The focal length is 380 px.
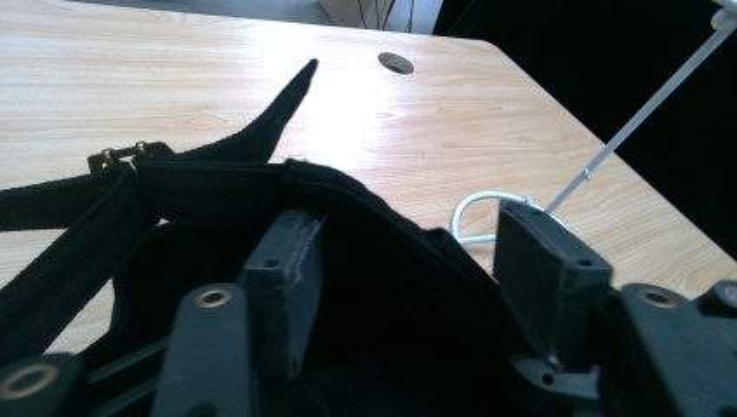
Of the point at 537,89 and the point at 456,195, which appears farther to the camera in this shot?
the point at 537,89

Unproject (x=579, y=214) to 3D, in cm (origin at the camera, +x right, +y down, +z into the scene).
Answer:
(21.6, 0.6, 38.4)

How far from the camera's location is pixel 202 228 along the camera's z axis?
10.4 centimetres

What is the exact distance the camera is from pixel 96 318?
0.192 m

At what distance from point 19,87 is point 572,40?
1223 millimetres

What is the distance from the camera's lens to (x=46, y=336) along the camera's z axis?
0.243 ft

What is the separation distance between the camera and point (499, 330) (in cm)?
8.9

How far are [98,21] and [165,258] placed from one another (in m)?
0.361

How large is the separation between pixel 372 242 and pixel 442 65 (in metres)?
0.487

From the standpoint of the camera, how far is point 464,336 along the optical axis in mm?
92

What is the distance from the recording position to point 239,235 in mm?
103

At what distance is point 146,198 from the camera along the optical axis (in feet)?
0.301

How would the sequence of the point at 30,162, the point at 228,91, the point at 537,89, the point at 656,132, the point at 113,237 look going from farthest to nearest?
the point at 656,132, the point at 537,89, the point at 228,91, the point at 30,162, the point at 113,237

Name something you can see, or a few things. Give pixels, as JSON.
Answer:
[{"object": "brass buckle", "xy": [117, 157]}]

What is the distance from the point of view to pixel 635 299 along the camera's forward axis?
2.49 inches

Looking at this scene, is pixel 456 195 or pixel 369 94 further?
pixel 369 94

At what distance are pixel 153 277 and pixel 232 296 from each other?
0.071m

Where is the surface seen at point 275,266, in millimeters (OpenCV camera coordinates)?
(-18, 11, 72)
